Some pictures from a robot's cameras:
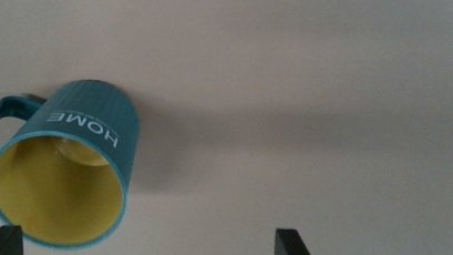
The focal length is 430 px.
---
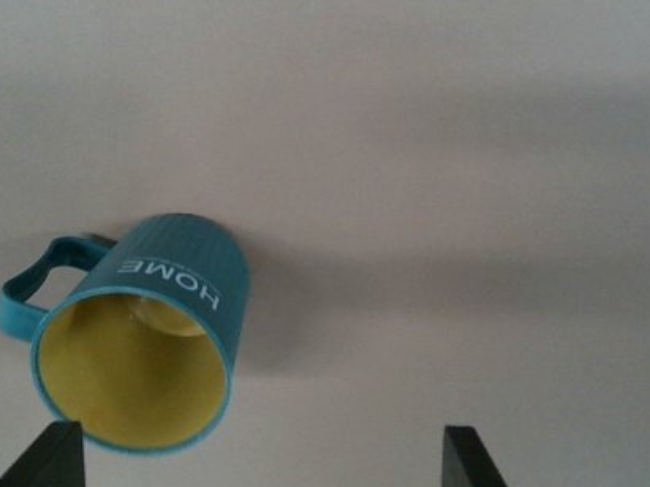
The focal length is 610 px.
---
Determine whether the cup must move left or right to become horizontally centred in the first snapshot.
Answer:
right
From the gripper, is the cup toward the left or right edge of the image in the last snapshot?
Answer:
left
